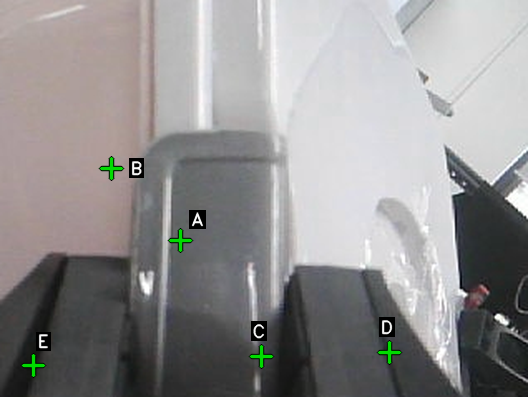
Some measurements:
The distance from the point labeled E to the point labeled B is forty-two millimetres.
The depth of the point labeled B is one hundred twenty-four millimetres.
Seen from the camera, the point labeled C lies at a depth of one hundred millimetres.
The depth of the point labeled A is one hundred two millimetres.
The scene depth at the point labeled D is ninety-four millimetres.
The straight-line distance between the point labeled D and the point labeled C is fifteen millimetres.
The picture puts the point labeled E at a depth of eighty-nine millimetres.
